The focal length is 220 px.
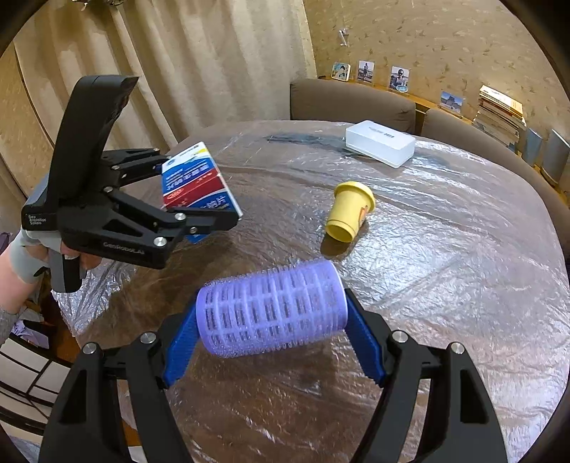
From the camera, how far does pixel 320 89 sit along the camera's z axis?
1.129m

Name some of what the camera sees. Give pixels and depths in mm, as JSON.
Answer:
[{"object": "purple hair roller", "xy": [271, 308], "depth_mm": 100}]

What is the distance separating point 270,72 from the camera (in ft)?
3.773

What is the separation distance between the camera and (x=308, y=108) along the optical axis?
4.234 feet

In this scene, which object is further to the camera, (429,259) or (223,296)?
(429,259)

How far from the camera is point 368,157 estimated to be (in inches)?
9.87

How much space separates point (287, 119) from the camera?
146.0 cm

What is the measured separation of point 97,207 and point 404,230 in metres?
0.232

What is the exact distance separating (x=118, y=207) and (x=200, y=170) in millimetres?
67

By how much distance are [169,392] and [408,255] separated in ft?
0.708

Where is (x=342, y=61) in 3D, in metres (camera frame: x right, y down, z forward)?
(0.394, -1.133, 1.104)

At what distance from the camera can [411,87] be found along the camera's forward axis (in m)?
0.851

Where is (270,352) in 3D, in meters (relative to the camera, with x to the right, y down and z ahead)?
(-0.009, 0.080, 0.130)

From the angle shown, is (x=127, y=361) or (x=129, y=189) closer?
(x=127, y=361)

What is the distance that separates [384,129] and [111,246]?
299 millimetres

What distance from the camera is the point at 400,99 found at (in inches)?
31.70

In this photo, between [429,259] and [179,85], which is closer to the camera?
[429,259]

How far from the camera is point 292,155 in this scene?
281mm
